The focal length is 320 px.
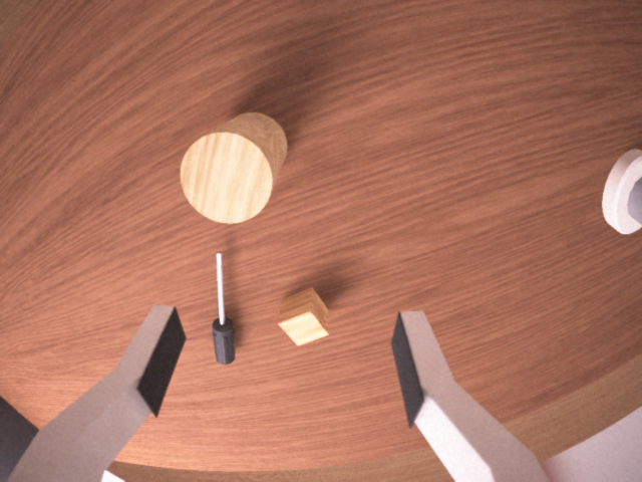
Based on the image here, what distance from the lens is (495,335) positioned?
323 mm

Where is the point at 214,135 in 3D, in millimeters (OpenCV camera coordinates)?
(-53, -52, 146)

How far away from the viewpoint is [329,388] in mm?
366

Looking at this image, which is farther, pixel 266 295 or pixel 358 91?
pixel 266 295

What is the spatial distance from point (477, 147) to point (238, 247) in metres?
0.21

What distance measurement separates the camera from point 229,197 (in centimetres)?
16.3

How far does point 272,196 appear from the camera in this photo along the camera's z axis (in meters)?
0.24

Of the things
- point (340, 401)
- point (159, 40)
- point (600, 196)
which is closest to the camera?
point (159, 40)

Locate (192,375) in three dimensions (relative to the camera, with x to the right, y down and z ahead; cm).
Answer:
(-16.5, 17.1, 36.2)

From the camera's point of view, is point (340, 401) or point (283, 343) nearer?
point (283, 343)

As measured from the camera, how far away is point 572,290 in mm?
292

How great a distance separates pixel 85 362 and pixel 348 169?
469 mm

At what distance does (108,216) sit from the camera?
24.9cm

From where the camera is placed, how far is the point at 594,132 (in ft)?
0.66

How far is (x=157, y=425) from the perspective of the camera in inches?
17.99

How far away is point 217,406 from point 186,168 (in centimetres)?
37.6

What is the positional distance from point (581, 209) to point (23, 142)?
551 millimetres

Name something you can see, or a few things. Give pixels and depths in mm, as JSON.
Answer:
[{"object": "cylinder", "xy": [234, 168], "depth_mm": 155}, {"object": "block", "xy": [304, 316], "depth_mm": 260}, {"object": "screwdriver", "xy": [223, 323], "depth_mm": 292}]
